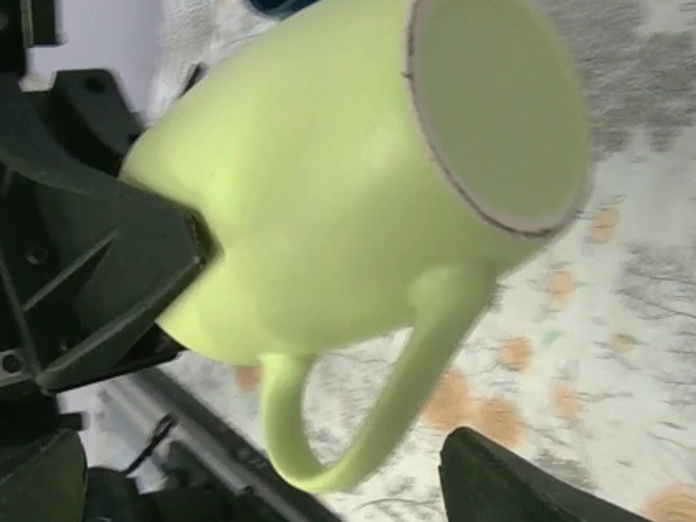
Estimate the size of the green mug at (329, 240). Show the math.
Real size ≈ 11.2 cm
Opposite edges: (192, 351), (565, 51)
Size in the image = √((565 - 192)² + (351 - 51)²) = 479 px
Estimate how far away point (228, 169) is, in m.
0.157
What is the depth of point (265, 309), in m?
0.166
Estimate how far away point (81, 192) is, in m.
0.189
